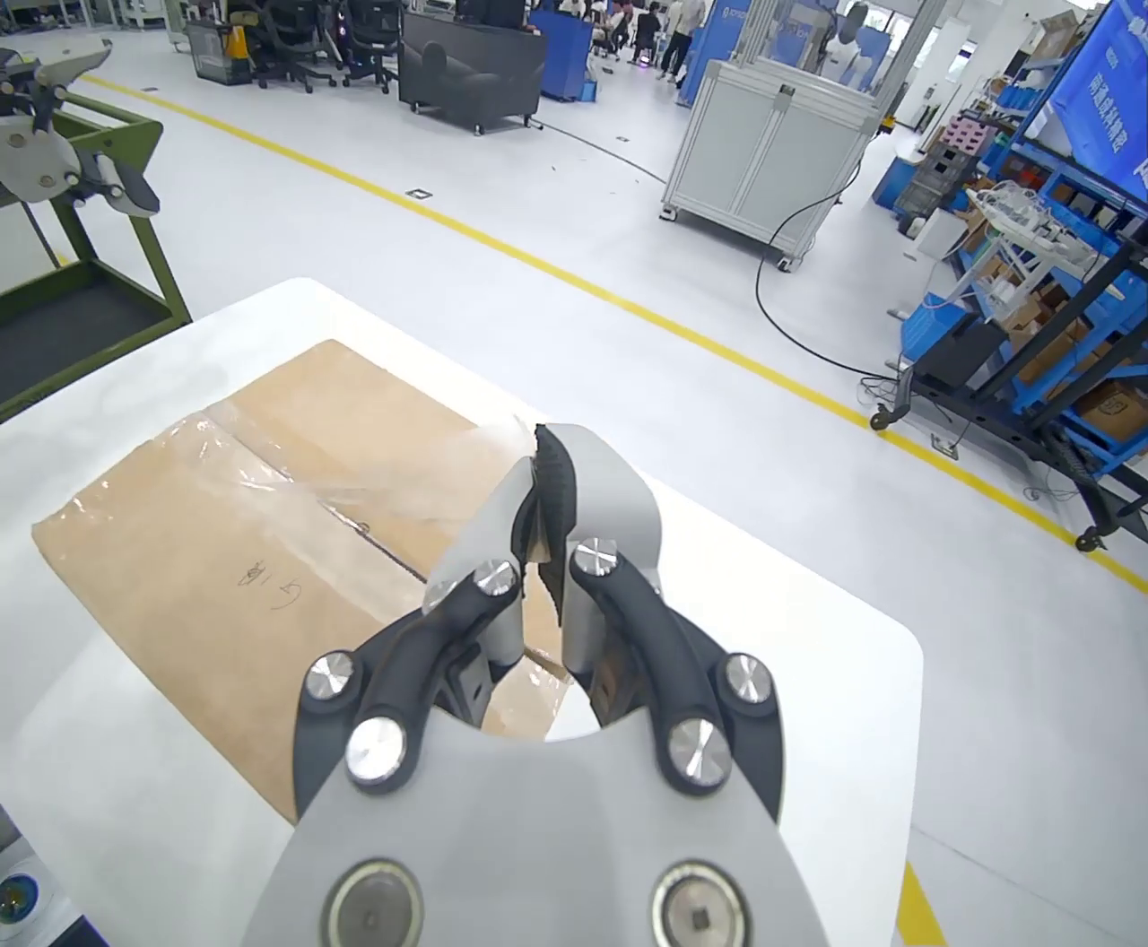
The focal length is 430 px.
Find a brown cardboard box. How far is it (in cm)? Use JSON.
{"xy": [225, 553], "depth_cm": 24.5}
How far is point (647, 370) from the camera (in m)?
1.75
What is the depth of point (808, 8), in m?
2.55
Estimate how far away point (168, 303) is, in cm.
72.6
